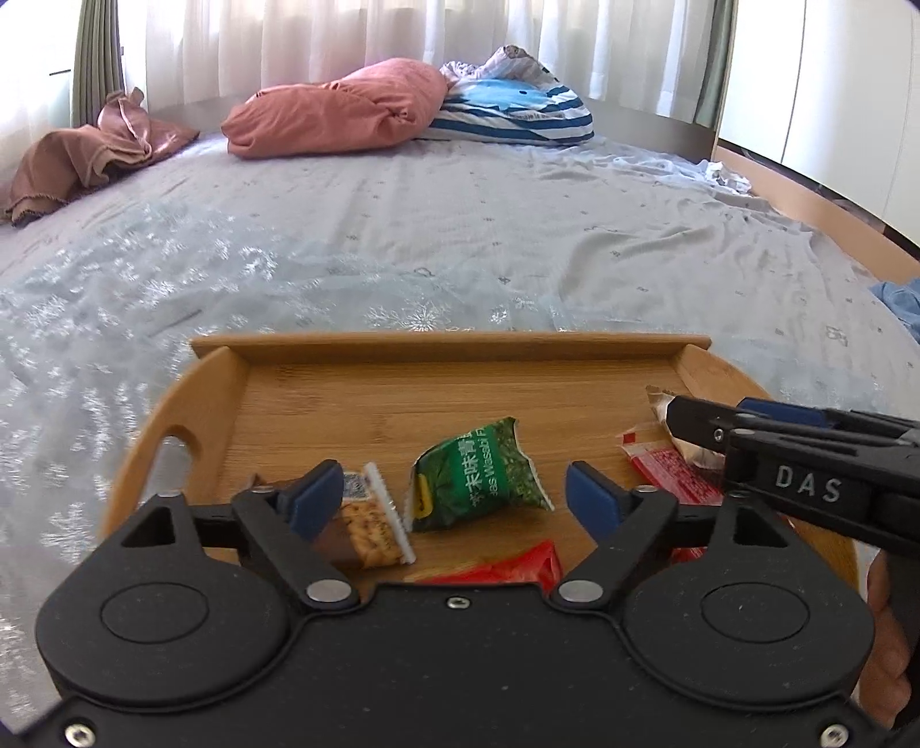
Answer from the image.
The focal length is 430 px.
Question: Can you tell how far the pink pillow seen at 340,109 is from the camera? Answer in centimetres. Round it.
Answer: 77

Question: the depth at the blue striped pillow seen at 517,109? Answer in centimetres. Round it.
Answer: 100

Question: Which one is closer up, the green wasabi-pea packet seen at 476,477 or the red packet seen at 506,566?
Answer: red packet

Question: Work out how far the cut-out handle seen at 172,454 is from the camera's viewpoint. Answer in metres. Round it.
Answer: 0.19

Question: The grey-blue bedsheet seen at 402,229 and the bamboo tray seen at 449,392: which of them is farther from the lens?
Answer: grey-blue bedsheet

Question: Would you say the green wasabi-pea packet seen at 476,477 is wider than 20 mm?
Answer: Yep

